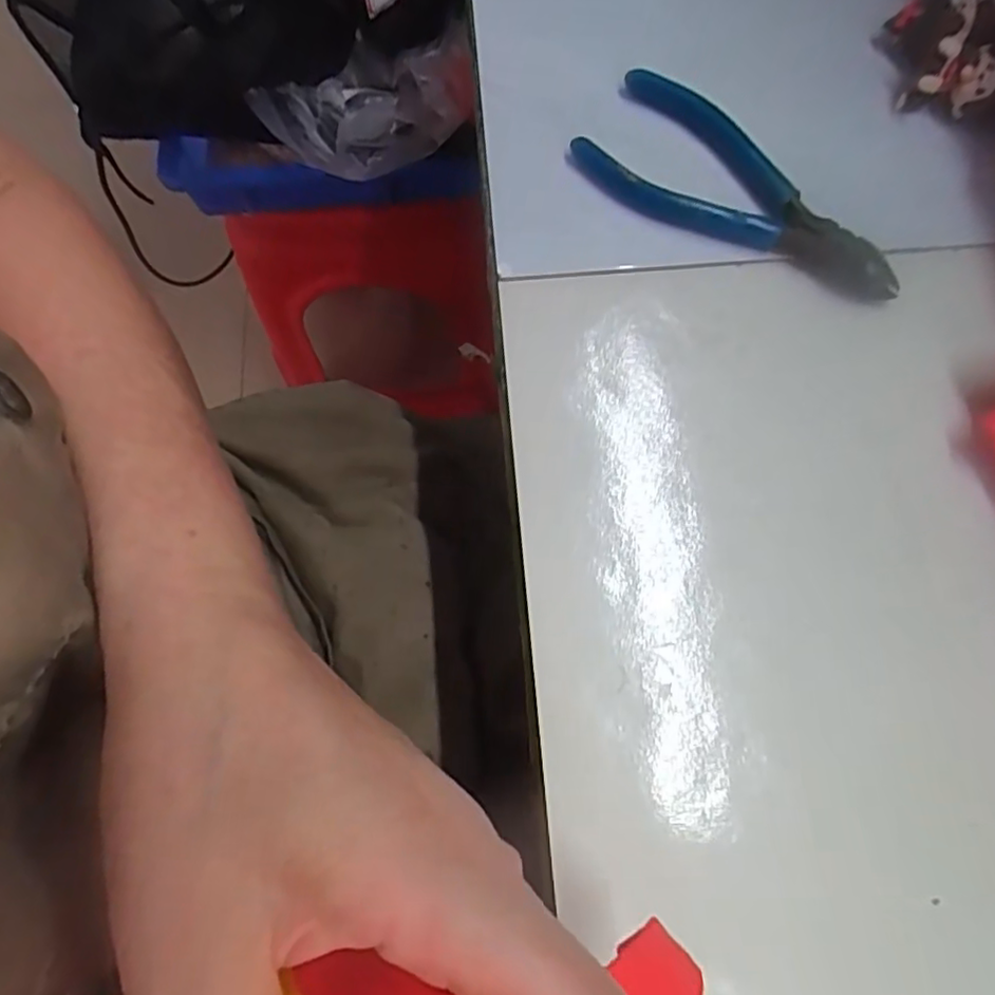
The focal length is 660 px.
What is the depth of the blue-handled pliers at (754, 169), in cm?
24.9
